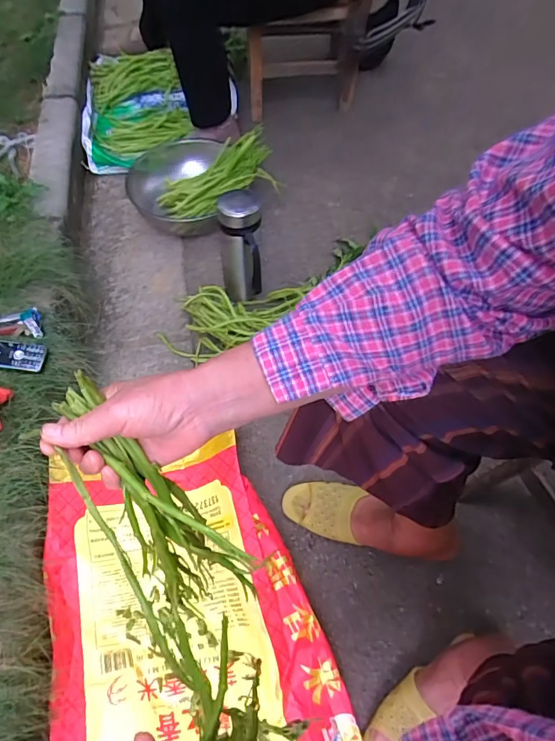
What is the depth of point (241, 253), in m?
0.888
